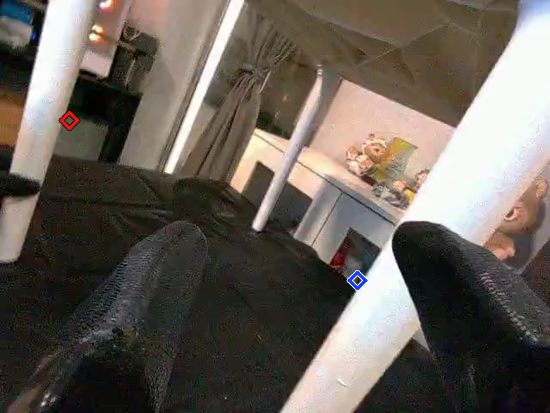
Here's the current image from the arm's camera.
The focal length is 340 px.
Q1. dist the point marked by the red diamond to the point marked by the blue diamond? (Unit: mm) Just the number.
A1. 1418

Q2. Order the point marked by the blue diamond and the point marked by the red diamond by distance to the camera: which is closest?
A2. point marked by the blue diamond

